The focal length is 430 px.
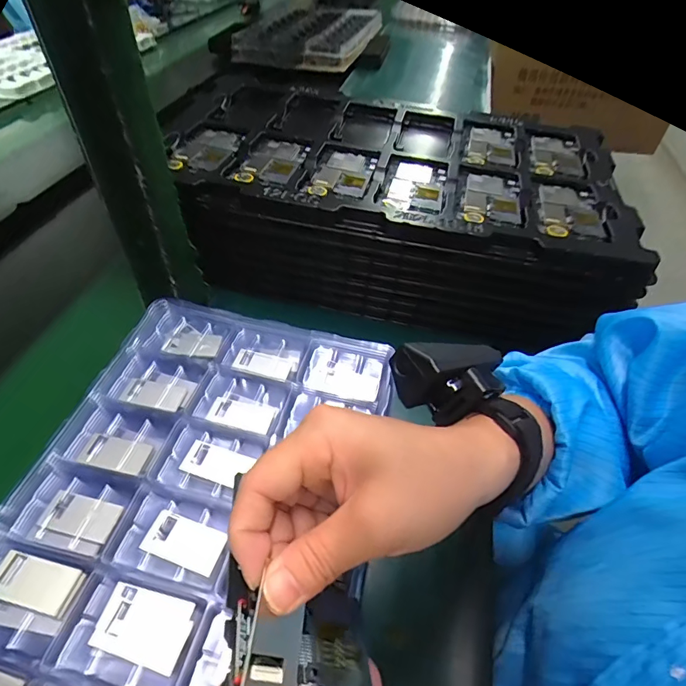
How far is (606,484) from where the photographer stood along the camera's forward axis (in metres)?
0.247

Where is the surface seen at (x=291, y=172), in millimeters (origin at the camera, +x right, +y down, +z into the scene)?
(-58, -191, 482)

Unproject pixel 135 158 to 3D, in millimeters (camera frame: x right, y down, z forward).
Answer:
(-152, -135, 315)

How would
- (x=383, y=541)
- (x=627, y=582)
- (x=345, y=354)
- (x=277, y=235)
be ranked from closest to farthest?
(x=383, y=541) → (x=627, y=582) → (x=345, y=354) → (x=277, y=235)

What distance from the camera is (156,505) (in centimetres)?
26.0

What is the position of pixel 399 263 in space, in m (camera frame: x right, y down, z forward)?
(0.060, -0.085, 0.455)

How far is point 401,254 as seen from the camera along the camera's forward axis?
44.5cm

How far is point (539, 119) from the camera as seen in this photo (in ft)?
4.634

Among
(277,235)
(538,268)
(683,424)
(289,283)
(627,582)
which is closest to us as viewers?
(627,582)

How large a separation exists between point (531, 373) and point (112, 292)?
52.1 centimetres

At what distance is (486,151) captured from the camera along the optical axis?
569mm

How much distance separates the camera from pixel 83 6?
0.819 ft

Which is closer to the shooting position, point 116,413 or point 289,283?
point 116,413

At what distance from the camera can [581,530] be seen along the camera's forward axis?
0.821 feet

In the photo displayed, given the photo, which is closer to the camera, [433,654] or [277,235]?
[433,654]

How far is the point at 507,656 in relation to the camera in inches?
10.98

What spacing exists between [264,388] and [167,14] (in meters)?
2.046

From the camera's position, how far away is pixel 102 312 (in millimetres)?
574

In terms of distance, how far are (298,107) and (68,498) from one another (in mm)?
578

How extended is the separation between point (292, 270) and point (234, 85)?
34.7 cm

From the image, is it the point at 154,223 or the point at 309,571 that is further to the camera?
the point at 154,223

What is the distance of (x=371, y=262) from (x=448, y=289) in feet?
0.287

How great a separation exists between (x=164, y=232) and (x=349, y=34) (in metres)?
1.147
